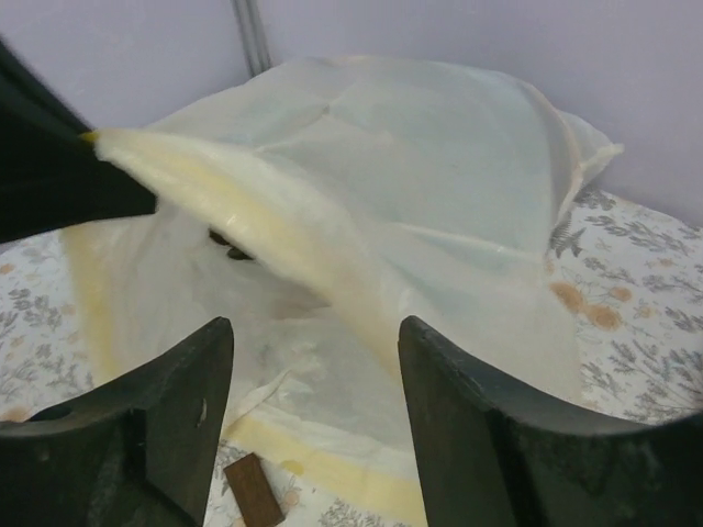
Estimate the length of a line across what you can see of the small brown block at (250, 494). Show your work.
Real size ≈ 3.1 cm
Edge pixels: (236, 501), (270, 486)
Size in the image = √((270 − 236)² + (501 − 486)²) = 37 px
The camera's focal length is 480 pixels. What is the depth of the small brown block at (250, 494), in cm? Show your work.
Depth = focal length × real size ÷ size in the image = 480 × 3.1 ÷ 37 = 40.2 cm
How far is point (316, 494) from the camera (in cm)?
39.7
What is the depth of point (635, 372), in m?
0.430
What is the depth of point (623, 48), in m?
0.475
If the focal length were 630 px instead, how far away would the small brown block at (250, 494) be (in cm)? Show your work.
Depth = focal length × real size ÷ size in the image = 630 × 3.1 ÷ 37 = 52.8 cm
